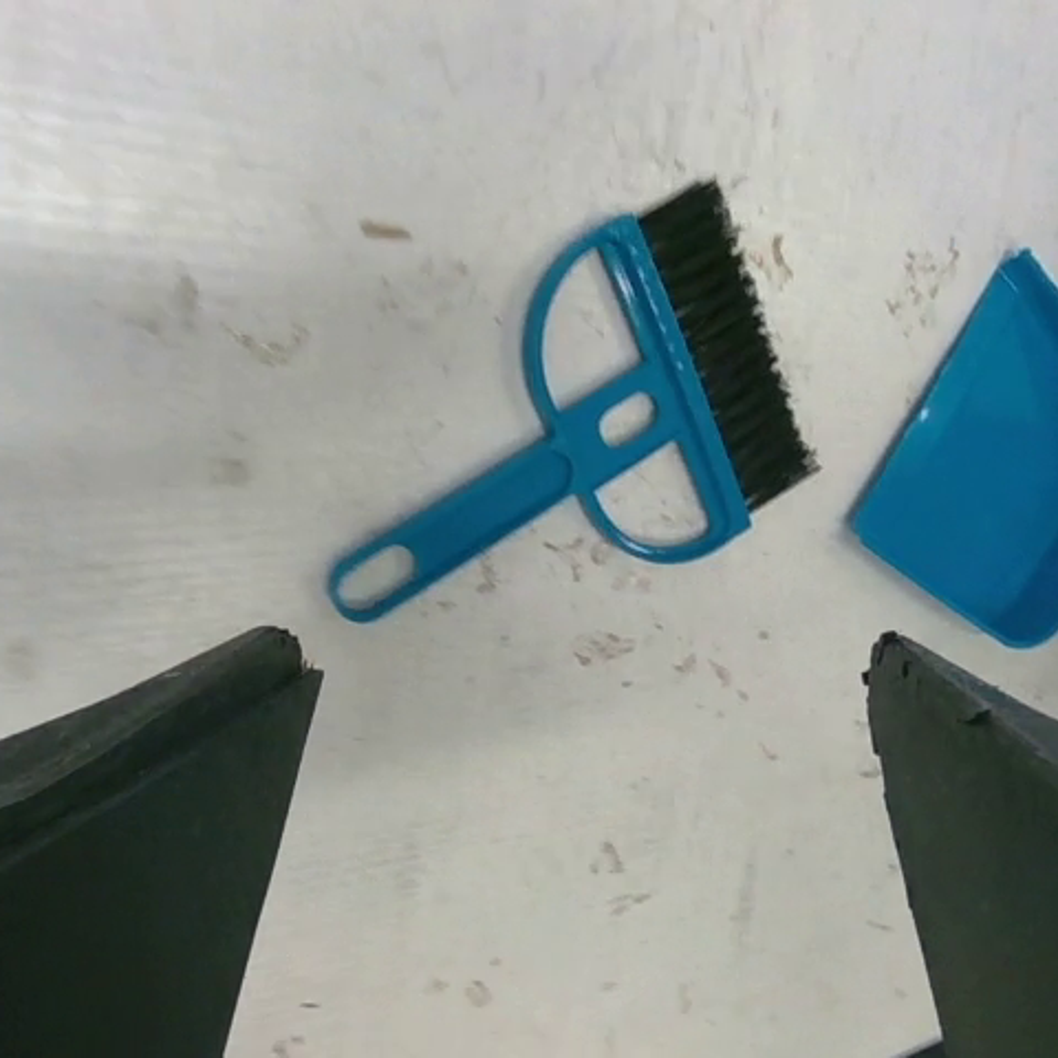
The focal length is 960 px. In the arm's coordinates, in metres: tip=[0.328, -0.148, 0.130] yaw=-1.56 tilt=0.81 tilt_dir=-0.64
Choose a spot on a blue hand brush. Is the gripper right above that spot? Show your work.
Blue hand brush: pixel (708, 380)
Where the gripper would land: (348, 494)
Gap right in the image ≈ 0.111 m
Gap up in the image ≈ 0.025 m
Image right, in the arm's axes = (cos(yaw), sin(yaw)) = (cos(-1.56), sin(-1.56)) = (0.011, -1.000)
Image up, in the arm's axes = (-sin(yaw), cos(yaw)) = (1.000, 0.011)
Move = gap right × image right + gap up × image up = 0.111 × (0.011, -1.000) + 0.025 × (1.000, 0.011) = (0.026, -0.111) m
New position = tip + move = (0.328, -0.148) + (0.026, -0.111) = (0.354, -0.259) m
Distance to move = √(0.026² + (-0.111)²) = 0.114 m
Lined up (within 0.02 m)? 0.114 ≥ 0.02, so no
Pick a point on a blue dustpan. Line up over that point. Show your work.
Blue dustpan: pixel (1008, 486)
Where the gripper would land: (348, 494)
Gap right in the image ≈ 0.262 m
Gap up in the image ≈ -0.026 m
Image right, in the arm's axes = (cos(yaw), sin(yaw)) = (cos(-1.56), sin(-1.56)) = (0.011, -1.000)
Image up, in the arm's axes = (-sin(yaw), cos(yaw)) = (1.000, 0.011)
Move = gap right × image right + gap up × image up = 0.262 × (0.011, -1.000) + (-0.026) × (1.000, 0.011) = (-0.023, -0.262) m
New position = tip + move = (0.328, -0.148) + (-0.023, -0.262) = (0.305, -0.410) m
Distance to move = √((-0.023)² + (-0.262)²) = 0.263 m
Lined up to begin with (within 0.02 m)? 0.263 ≥ 0.02, so no
